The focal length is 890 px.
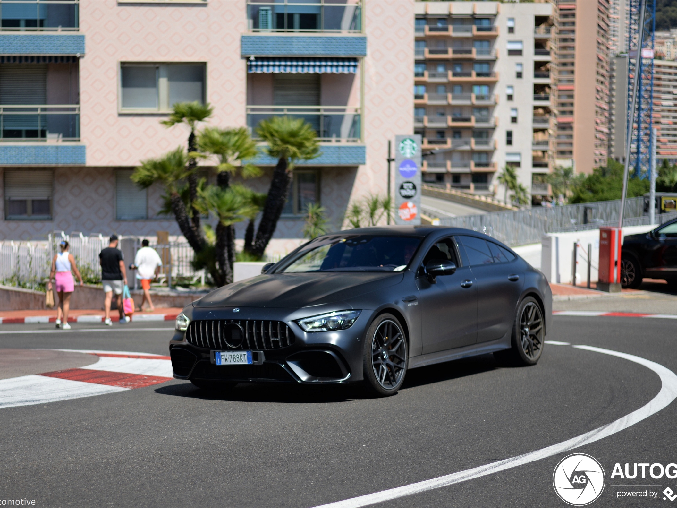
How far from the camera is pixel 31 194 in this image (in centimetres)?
2930

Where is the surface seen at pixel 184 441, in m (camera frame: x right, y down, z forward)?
(-1.08, 1.31, 6.22)

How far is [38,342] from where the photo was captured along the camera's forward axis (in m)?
14.7

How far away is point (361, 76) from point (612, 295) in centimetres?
1199

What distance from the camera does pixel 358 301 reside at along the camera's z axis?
7.70 metres

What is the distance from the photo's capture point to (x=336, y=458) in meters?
5.71

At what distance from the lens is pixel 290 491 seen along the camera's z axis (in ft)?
16.3

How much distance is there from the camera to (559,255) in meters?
24.4

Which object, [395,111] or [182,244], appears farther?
[395,111]

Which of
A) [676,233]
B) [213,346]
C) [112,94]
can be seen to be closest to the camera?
[213,346]

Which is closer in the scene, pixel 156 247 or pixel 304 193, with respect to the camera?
pixel 156 247

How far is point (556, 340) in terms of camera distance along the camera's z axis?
41.8ft

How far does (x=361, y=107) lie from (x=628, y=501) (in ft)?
82.2

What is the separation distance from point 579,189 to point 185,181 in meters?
38.6

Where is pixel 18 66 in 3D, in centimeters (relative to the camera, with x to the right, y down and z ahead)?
(-1048, -613, 2914)

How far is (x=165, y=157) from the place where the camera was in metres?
22.5

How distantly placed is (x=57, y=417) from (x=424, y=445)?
10.1ft

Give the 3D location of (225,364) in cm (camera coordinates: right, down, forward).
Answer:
(-96, 95, 762)

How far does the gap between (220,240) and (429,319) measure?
14240 millimetres

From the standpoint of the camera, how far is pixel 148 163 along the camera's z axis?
72.8ft

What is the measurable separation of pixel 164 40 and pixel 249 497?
25443mm

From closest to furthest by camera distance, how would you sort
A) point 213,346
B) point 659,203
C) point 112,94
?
point 213,346
point 112,94
point 659,203
